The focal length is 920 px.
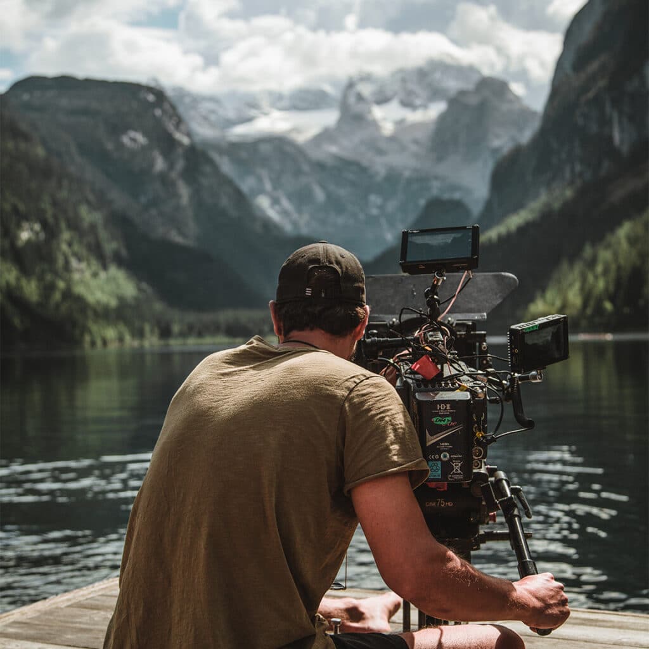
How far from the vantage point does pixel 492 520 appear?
3301 mm

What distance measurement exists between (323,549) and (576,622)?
113 inches

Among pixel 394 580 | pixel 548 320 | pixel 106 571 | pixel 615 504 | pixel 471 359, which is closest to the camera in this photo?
pixel 394 580

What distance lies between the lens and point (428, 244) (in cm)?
354

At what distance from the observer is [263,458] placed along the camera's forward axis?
226 cm

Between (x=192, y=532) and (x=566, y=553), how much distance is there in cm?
1022

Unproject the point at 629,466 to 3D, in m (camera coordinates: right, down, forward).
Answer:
(6.24, 2.92, 18.95)

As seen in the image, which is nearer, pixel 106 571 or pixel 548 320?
pixel 548 320

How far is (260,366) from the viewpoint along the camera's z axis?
2469mm

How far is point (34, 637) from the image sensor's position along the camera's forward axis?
4664 millimetres

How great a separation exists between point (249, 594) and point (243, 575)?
0.05 meters

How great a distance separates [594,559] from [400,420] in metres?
9.92

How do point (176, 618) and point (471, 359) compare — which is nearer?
point (176, 618)

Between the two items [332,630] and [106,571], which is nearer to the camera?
[332,630]

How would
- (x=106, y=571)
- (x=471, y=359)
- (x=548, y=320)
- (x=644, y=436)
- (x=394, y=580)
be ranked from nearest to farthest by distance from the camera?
(x=394, y=580), (x=548, y=320), (x=471, y=359), (x=106, y=571), (x=644, y=436)

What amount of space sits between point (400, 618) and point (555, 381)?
4223 cm

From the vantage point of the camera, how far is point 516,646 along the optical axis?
2600mm

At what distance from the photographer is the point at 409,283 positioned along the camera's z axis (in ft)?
13.5

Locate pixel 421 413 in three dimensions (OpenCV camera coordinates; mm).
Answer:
(285, 262, 2723)

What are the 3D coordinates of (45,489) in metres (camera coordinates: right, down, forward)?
(-5.39, 3.19, 17.84)

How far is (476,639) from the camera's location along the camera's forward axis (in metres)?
2.60

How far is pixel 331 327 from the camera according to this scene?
8.34 feet

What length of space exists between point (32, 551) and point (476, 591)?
11.3 m
